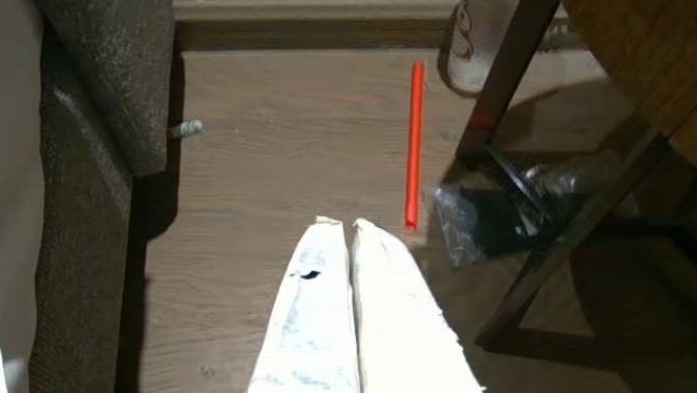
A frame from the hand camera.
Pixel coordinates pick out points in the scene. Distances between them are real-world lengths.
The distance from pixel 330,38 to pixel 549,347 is 45.8 cm.
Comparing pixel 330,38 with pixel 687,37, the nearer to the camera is pixel 687,37.
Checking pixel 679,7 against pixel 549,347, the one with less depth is pixel 679,7.
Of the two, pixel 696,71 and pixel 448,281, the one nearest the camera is pixel 696,71.
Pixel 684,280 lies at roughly 79.2 cm from the camera.
